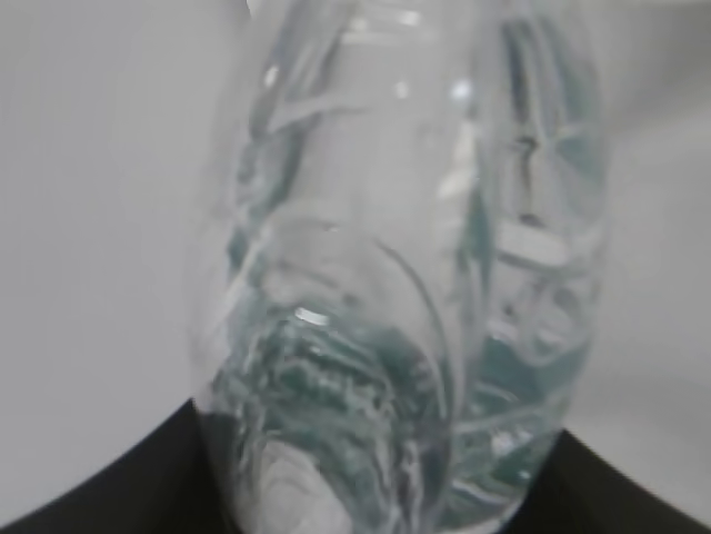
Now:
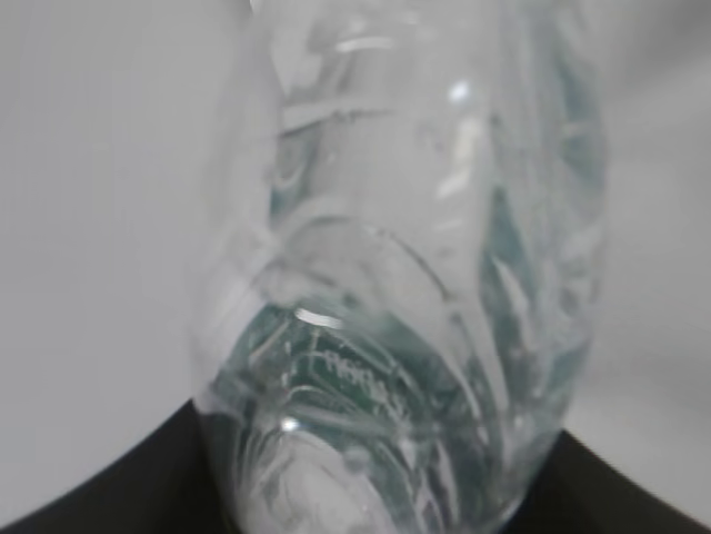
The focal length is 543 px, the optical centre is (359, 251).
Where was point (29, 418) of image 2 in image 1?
[1, 426]
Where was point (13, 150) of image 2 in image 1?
[5, 155]
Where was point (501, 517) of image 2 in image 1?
on the gripper
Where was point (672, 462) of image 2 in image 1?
hidden
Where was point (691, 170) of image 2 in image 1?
[672, 214]
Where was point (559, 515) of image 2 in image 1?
on the gripper
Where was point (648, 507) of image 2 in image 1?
on the gripper
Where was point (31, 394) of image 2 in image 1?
[5, 402]
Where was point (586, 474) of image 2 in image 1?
on the gripper
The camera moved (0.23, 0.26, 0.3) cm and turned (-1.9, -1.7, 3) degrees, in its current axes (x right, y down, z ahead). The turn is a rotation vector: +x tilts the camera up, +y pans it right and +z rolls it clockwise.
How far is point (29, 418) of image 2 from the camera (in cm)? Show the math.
Same point in image 1: (1, 426)
Lens distortion: small
Corrected for the turn = (1, 426) rotated by (1.9, 1.7, -3) degrees = (36, 421)
Disparity in x = 36 − 29 = 7 px, too small to triangulate
Estimated depth ≈ 31.3 cm
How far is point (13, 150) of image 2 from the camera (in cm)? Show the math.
Same point in image 1: (5, 155)
Lens distortion: small
Corrected for the turn = (5, 155) rotated by (1.9, 1.7, -3) degrees = (21, 156)
Disparity in x = 21 − 13 = 8 px, too small to triangulate
Estimated depth ≈ 31.0 cm
